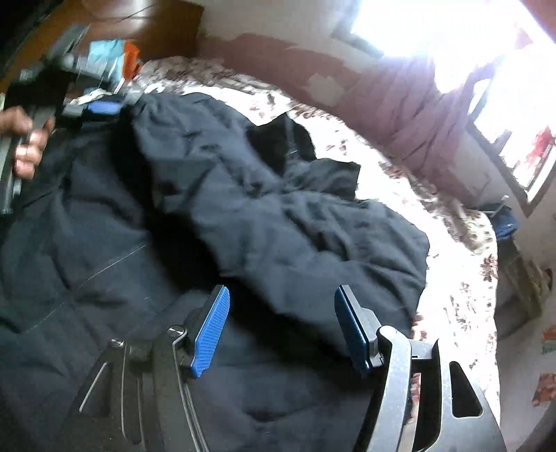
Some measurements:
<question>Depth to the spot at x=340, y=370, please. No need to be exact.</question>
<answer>approx. 174 mm</answer>
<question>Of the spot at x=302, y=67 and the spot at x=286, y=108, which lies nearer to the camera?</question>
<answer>the spot at x=286, y=108</answer>
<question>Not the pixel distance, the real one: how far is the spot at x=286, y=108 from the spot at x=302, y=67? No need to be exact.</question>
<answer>approx. 425 mm</answer>
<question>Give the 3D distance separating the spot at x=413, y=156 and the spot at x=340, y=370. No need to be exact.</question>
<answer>approx. 1102 mm</answer>
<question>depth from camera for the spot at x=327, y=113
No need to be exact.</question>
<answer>approx. 813 mm</answer>
